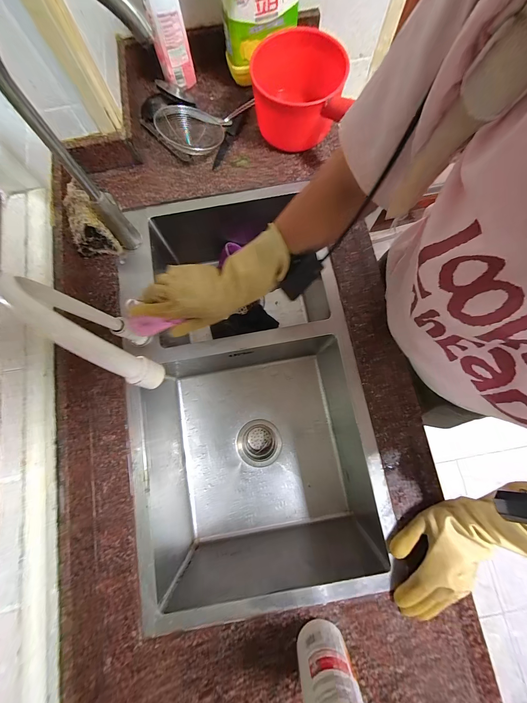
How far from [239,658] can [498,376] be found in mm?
521

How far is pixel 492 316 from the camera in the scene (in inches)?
7.33

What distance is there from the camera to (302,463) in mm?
605

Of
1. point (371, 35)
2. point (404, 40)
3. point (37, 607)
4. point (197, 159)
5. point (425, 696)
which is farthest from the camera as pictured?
point (371, 35)

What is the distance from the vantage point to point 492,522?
0.34 metres

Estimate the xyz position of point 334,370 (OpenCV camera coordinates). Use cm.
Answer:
(17.9, 4.9, 64.0)

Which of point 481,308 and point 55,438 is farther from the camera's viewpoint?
point 55,438

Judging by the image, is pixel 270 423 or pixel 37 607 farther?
pixel 270 423

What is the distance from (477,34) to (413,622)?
633 millimetres

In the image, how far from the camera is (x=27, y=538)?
1.082 feet

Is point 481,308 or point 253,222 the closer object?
point 481,308

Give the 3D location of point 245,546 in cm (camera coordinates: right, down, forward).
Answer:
(-3.7, 41.2, 53.2)

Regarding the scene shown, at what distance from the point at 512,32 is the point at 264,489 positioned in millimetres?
687

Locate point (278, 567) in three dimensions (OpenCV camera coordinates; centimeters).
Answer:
(2.7, 38.9, 45.3)

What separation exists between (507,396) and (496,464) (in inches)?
51.88

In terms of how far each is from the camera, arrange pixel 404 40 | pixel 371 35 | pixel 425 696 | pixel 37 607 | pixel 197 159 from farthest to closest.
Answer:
pixel 371 35, pixel 197 159, pixel 425 696, pixel 37 607, pixel 404 40

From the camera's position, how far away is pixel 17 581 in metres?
0.32

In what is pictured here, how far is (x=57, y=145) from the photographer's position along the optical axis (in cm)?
32.5

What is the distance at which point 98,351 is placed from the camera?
19.2 centimetres

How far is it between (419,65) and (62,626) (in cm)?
68.8

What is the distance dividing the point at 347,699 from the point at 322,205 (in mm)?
572

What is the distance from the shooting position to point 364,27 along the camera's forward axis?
600mm

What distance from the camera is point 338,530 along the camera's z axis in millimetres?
540
